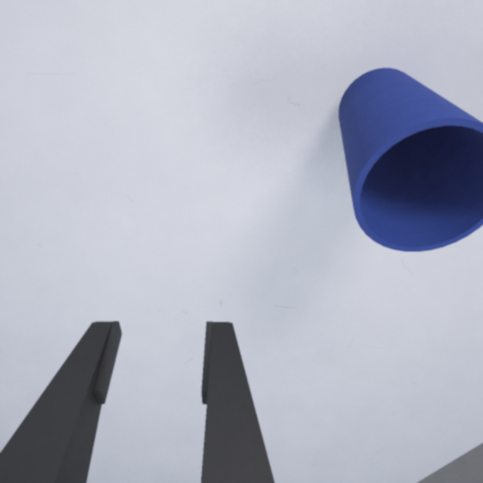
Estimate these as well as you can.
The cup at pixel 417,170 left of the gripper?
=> No
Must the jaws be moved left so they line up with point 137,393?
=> Yes
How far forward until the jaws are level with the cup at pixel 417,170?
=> About 11.5 cm
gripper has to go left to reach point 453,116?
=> No
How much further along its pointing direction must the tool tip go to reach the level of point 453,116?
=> About 6.7 cm
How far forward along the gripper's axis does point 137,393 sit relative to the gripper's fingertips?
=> About 14.3 cm
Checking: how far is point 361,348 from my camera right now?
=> About 40.1 cm
